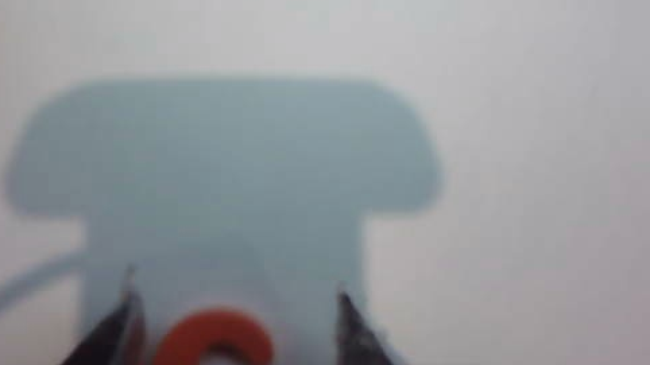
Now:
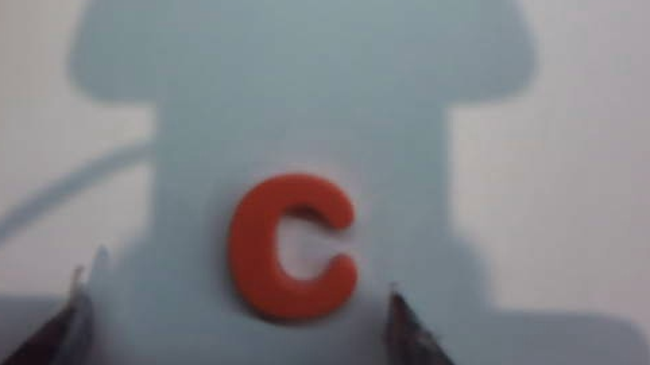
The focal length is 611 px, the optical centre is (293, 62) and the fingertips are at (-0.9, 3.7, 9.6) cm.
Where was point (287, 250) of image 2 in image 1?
out of view
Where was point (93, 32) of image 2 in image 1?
[30, 149]
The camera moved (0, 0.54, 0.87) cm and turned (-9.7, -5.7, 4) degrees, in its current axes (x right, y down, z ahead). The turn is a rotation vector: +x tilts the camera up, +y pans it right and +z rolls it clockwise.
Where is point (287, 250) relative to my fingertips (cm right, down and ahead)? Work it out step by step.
Same point in image 1: out of view, so can't triangulate
Depth ≈ 11.1 cm
Right of the camera = (x - centre x) * depth / focal length = (287 - 293) * 11.1 / 611 = -0.1 cm
Down from the camera = (y - centre y) * depth / focal length = (250 - 62) * 11.1 / 611 = 3.4 cm
From the fingertips = (right, down, depth) - fingertips = (-0.1, 3.4, 11.1) - (-0.9, 3.7, 9.6) = (0.8, -0.3, 1.5) cm
Between the fingers? maybe
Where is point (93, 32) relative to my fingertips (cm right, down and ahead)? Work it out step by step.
Same point in image 1: (30, 149)
Lens distortion: small
Corrected for the turn = (30, 149) rotated by (9.7, 5.7, -4) degrees = (105, 59)
Shift in y = 59 - 32 = 27 px
Pixels from centre = 59 - 62 = -3 px
Depth = (focal length * move down - pixels from centre * move ahead) / shift = (611 * 0.54 - (-3) * 0.87) / 27 = (329.94 - (-2.61)) / 27 = 332.55 / 27 = 12.3 cm
Right of the camera = (x - centre x) * depth / focal length = (93 - 293) * 12.3 / 611 = -4.0 cm
Down from the camera = (y - centre y) * depth / focal length = (32 - 62) * 12.3 / 611 = -0.6 cm
From the fingertips = (right, down, depth) - fingertips = (-4.0, -0.6, 12.3) - (-0.9, 3.7, 9.6) = (-3.1, -4.3, 2.7) cm
Between the fingers? no
